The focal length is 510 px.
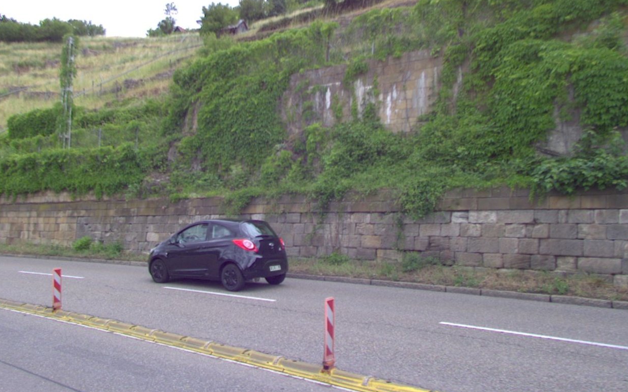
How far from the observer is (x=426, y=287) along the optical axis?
34.9 feet

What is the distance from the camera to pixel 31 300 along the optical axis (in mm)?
9577

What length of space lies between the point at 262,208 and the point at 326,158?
7.45ft

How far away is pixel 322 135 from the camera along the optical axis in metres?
14.6

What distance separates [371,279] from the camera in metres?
11.6

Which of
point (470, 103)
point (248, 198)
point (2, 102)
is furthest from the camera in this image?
point (2, 102)

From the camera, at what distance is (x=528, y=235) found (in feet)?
34.1

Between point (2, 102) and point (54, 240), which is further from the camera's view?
point (2, 102)

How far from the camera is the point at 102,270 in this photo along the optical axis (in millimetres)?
15623

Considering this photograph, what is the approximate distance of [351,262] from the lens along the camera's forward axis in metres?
12.5

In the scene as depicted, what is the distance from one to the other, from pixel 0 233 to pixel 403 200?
1803 centimetres

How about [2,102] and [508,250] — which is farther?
[2,102]

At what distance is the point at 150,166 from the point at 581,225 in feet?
45.1

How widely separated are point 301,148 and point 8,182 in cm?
1439

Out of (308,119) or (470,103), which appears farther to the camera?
(308,119)

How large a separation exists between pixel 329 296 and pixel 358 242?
2.84 meters

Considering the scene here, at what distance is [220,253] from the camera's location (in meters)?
10.3

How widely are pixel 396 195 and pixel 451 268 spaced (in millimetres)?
1985

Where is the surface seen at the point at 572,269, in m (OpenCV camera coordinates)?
(4.77, 1.34, 9.91)

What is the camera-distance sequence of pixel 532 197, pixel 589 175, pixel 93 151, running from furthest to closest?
pixel 93 151 > pixel 532 197 > pixel 589 175

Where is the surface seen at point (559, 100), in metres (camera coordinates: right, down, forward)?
(4.86, -1.84, 10.73)

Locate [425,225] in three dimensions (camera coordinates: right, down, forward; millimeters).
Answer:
(2477, 651, 11655)

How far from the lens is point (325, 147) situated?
571 inches
